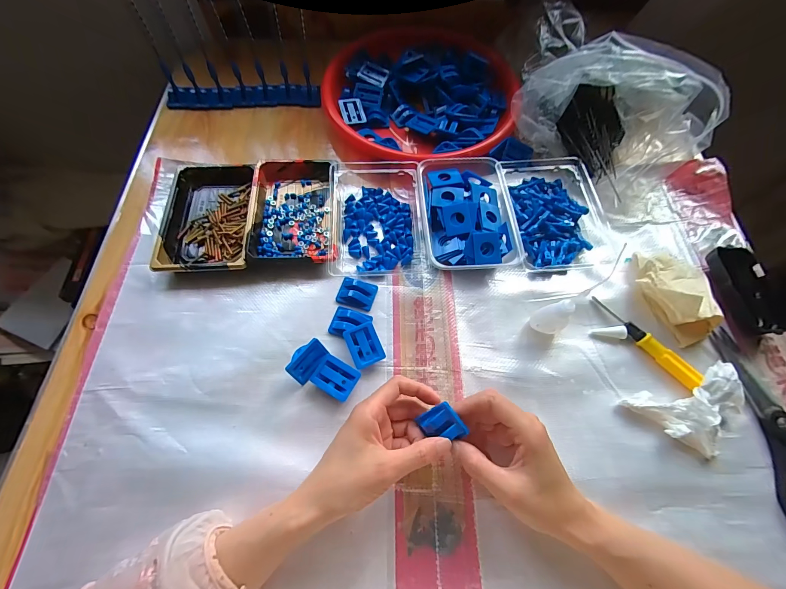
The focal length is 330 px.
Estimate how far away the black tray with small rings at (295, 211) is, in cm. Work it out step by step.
Edge pixels: (291, 160), (291, 259)
True size ≈ 12.8 cm
Size in the image = 259 - 160 = 99 px
Depth = focal length × true size / size in the image = 330 × 12.8 / 99 = 42.7 cm
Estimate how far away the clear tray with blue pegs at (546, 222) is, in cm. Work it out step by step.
Edge pixels: (551, 158), (577, 268)
True size ≈ 15.1 cm
Size in the image = √((577 - 551)² + (268 - 158)²) = 113 px
Depth = focal length × true size / size in the image = 330 × 15.1 / 113 = 44.1 cm
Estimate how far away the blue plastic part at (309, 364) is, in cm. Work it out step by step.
Edge pixels: (319, 341), (292, 377)
True size ≈ 4.9 cm
Size in the image = √((319 - 292)² + (377 - 341)²) = 45 px
Depth = focal length × true size / size in the image = 330 × 4.9 / 45 = 35.9 cm
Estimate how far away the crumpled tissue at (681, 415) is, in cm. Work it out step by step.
Edge pixels: (623, 397), (718, 454)
True size ≈ 11.0 cm
Size in the image = √((718 - 623)² + (454 - 397)²) = 111 px
Depth = focal length × true size / size in the image = 330 × 11.0 / 111 = 32.7 cm
